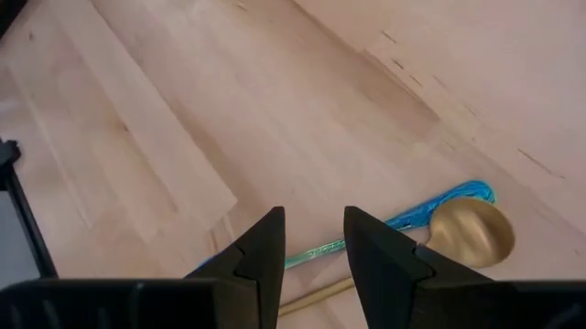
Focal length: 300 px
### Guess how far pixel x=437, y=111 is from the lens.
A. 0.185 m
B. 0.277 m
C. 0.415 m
A. 0.185 m

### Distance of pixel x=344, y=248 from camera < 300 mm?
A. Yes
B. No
A. Yes

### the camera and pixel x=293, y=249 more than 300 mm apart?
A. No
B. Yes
A. No

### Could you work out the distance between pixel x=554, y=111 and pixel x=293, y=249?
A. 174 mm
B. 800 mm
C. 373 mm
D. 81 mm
A. 174 mm

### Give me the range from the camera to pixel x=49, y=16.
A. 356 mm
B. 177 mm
A. 356 mm

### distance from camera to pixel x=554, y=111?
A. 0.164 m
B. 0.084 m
A. 0.164 m

